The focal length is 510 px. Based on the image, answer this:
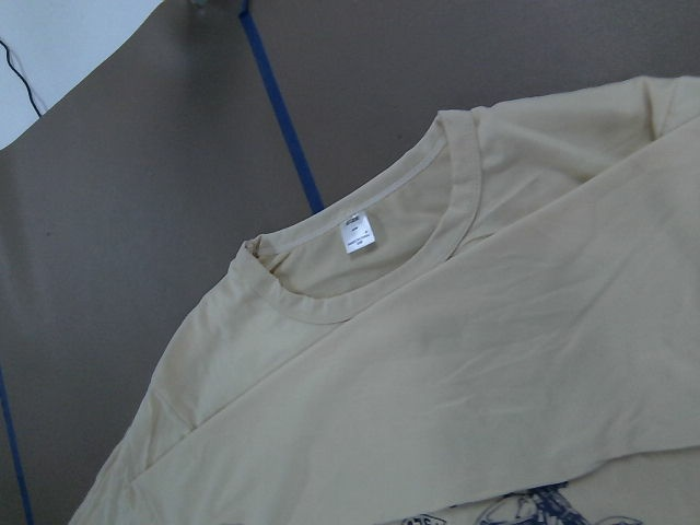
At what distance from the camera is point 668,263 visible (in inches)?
10.28

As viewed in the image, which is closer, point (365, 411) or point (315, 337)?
point (365, 411)

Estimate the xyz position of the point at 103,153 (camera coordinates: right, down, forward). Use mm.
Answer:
(-229, -99, 466)

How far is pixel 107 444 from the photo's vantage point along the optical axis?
0.44 m

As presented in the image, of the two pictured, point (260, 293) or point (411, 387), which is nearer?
point (411, 387)

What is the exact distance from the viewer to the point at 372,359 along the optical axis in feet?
1.09

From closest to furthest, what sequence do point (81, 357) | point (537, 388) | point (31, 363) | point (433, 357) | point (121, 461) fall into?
1. point (537, 388)
2. point (433, 357)
3. point (121, 461)
4. point (81, 357)
5. point (31, 363)

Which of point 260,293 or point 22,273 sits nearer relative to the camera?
point 260,293

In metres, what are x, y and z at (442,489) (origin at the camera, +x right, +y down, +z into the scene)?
(0.055, 0.139, 0.307)

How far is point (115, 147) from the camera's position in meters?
0.46

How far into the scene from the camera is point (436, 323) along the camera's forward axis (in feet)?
1.04

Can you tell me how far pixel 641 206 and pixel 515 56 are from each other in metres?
0.12

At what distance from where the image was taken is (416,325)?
0.32 m

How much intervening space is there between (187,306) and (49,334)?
17.4 cm

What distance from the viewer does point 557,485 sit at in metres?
0.28

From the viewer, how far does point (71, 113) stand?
1.603 ft

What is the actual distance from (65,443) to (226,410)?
0.20 meters

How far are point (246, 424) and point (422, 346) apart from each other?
151mm

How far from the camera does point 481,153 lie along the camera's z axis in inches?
12.18

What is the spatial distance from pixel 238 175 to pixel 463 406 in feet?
0.78

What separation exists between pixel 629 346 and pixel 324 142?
0.764 feet

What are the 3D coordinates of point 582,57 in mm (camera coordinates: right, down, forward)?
(133, -118, 291)

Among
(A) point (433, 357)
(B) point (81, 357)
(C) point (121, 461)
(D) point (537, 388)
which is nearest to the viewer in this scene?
(D) point (537, 388)
